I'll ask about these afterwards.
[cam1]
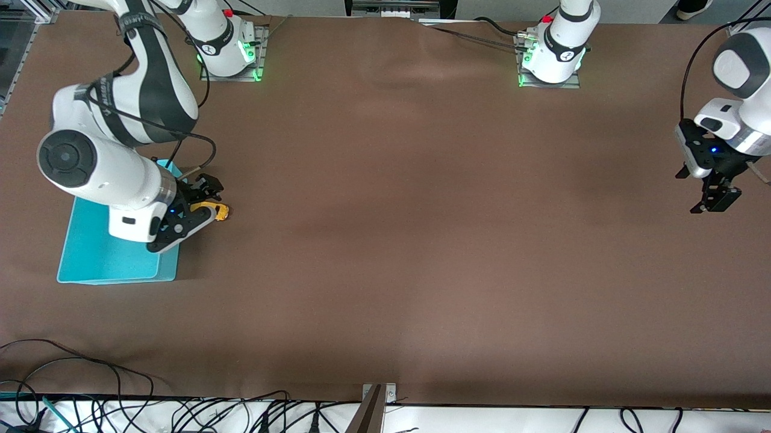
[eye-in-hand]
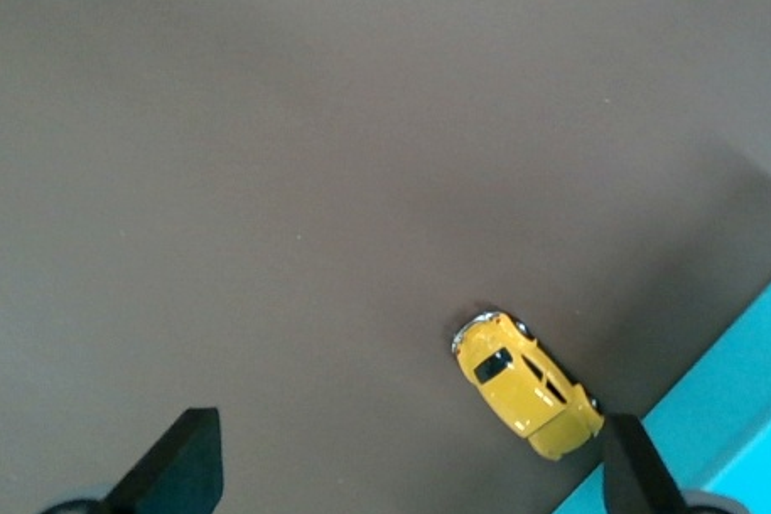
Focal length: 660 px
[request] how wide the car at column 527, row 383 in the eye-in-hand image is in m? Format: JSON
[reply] {"answer_m": 0.049}
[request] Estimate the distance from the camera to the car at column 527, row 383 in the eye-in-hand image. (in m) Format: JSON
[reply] {"answer_m": 0.388}
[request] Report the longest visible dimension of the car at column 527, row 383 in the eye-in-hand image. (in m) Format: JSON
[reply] {"answer_m": 0.110}
